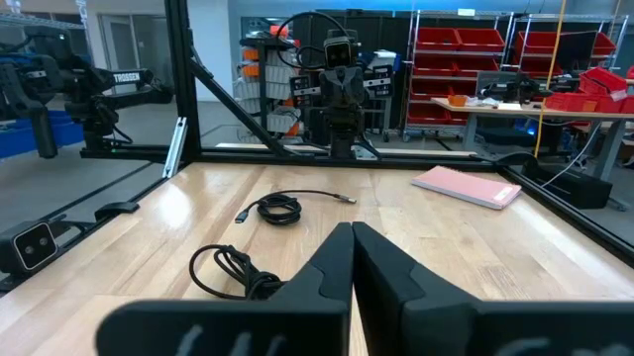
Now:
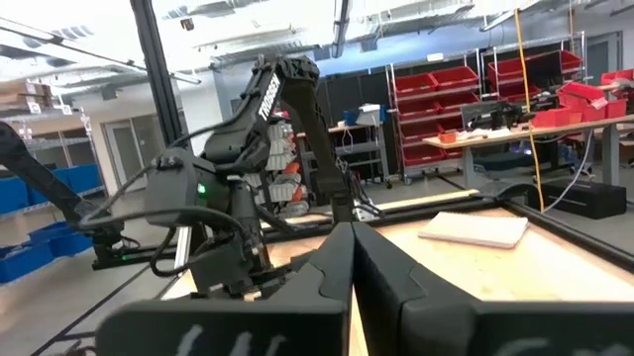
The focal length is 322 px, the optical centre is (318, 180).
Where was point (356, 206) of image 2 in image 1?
[355, 143]
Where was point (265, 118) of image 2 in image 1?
moved
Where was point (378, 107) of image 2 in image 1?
[394, 55]
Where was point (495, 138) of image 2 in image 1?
[504, 111]
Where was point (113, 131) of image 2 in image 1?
[110, 24]
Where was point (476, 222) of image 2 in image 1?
[471, 181]
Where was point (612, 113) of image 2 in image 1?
[627, 108]
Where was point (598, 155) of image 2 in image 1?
[597, 150]
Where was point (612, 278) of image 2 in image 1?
[587, 251]
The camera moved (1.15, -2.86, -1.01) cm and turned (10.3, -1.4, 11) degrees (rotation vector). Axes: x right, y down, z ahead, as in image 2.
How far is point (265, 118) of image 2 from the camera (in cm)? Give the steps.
Match in image 1: it moved, so can't triangulate
Depth ≈ 44.1 cm
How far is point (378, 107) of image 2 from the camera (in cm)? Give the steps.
Match in image 1: (394, 55)
Lens distortion: small
Corrected for the turn = (394, 55) rotated by (-10.3, 1.4, -11) degrees = (379, 105)
Parallax in y = 105 − 107 = -2 px, too small to triangulate
Depth ≈ 441.2 cm
